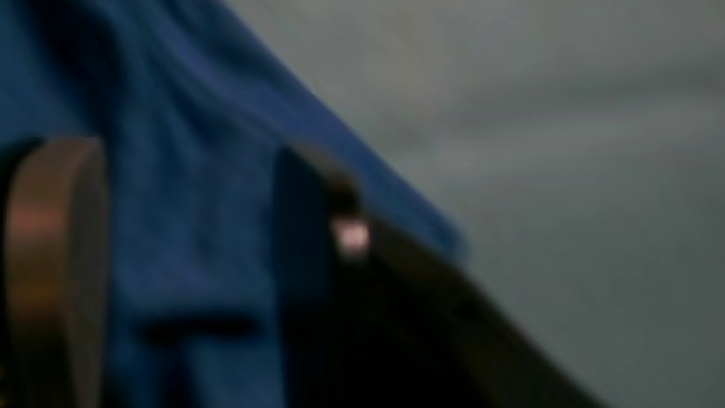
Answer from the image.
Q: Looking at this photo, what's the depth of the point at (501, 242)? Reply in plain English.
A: Estimated at 19.2 cm.
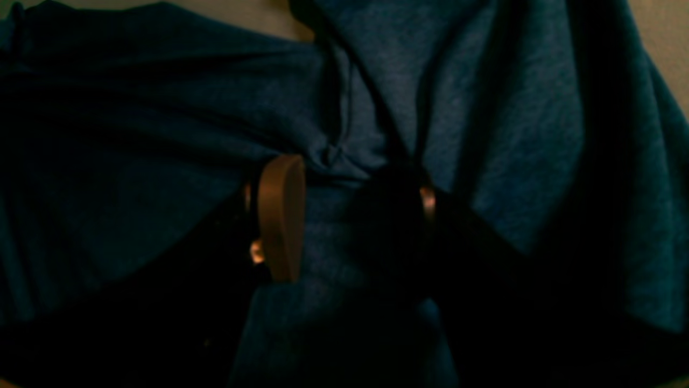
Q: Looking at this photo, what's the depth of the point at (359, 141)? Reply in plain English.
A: Estimated at 11.4 cm.
